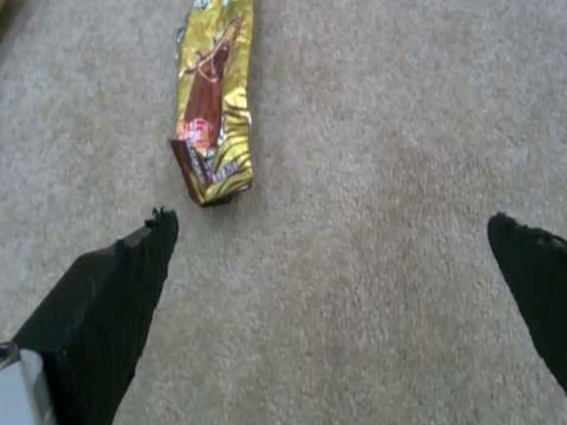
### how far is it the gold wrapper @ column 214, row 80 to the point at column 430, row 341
0.200 meters.

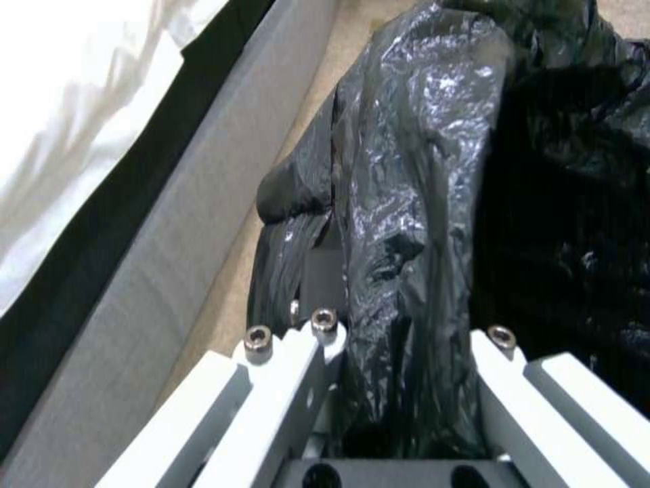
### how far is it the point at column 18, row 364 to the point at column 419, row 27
0.393 meters.

